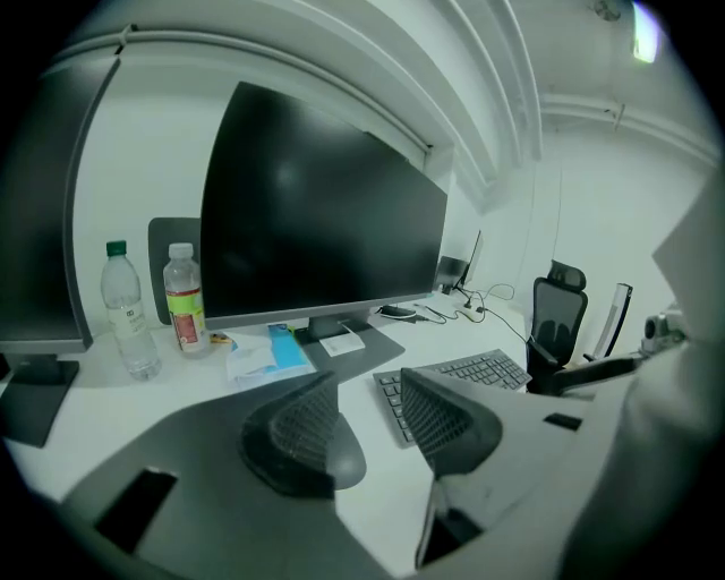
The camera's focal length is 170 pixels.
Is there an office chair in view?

Yes, there is

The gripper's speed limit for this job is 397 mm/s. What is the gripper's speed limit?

The gripper's speed limit is 397 mm/s.

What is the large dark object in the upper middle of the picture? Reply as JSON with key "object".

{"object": "monitor"}

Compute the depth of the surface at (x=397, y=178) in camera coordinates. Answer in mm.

298

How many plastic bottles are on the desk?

Two bottles

